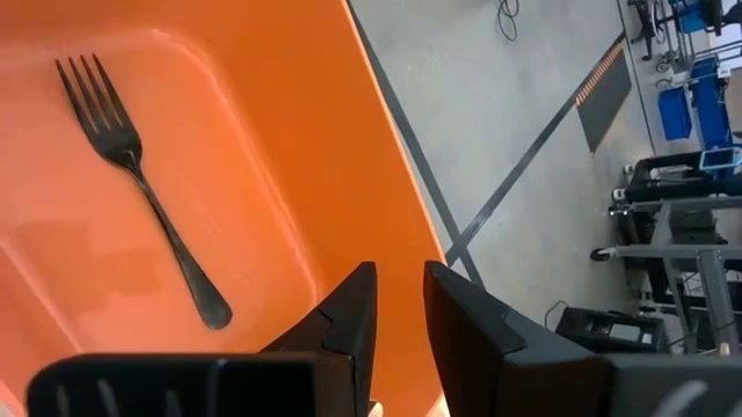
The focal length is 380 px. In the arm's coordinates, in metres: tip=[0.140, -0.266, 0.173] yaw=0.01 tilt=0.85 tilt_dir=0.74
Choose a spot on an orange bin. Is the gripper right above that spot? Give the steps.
Orange bin: pixel (276, 169)
Where the gripper would land: (205, 271)
Error right in the picture ≈ 0.039 m
Error up in the picture ≈ 0.073 m
Picture right, in the arm's axes = (cos(yaw), sin(yaw)) = (cos(0.01), sin(0.01)) = (1.000, 0.010)
Picture up, in the arm's axes = (-sin(yaw), cos(yaw)) = (-0.010, 1.000)
Move = error right × picture right + error up × picture up = 0.039 × (1.000, 0.010) + 0.073 × (-0.010, 1.000) = (0.038, 0.073) m
Goal = tip + move = (0.140, -0.266) + (0.038, 0.073) = (0.178, -0.193) m
Distance to move = √(0.038² + 0.073²) = 0.082 m
Lined up (within 0.02 m)? 0.082 ≥ 0.02, so no
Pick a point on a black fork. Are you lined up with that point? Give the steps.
Black fork: pixel (107, 125)
Where the gripper would land: (205, 271)
Error right in the picture ≈ -0.063 m
Error up in the picture ≈ 0.083 m
Picture right, in the arm's axes = (cos(yaw), sin(yaw)) = (cos(0.01), sin(0.01)) = (1.000, 0.010)
Picture up, in the arm's axes = (-sin(yaw), cos(yaw)) = (-0.010, 1.000)
Move = error right × picture right + error up × picture up = -0.063 × (1.000, 0.010) + 0.083 × (-0.010, 1.000) = (-0.064, 0.082) m
Goal = tip + move = (0.140, -0.266) + (-0.064, 0.082) = (0.076, -0.184) m
Distance to move = √((-0.064)² + 0.082²) = 0.104 m
Lined up (within 0.02 m)? 0.104 ≥ 0.02, so no
